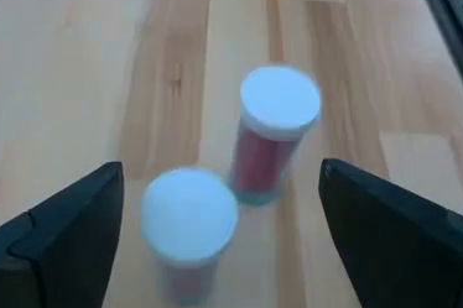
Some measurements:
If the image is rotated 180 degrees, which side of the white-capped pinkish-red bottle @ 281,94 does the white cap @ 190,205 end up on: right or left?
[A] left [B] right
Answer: [B]
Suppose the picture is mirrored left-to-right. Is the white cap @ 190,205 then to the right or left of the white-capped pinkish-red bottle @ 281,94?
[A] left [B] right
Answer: [B]
